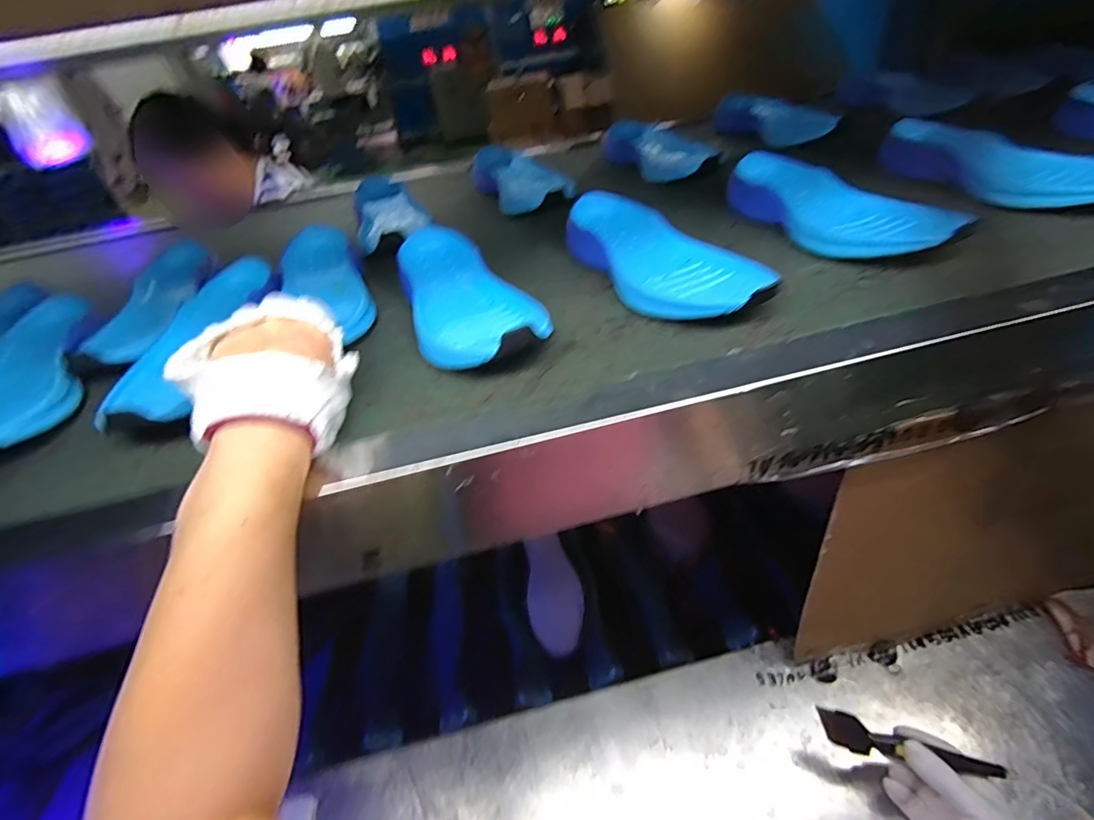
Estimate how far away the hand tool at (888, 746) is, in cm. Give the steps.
Edges: (817, 712), (1007, 777)
Real size parallel to the image plane: about 18.3 cm
Size in the image = sqrt((1007 - 817)^2 + (777 - 712)^2) = 201 px
Focal length: about 500 px
Distance from the camera = focal length * real size / size in the image = 500 * 18.3 / 201 = 45.5 cm
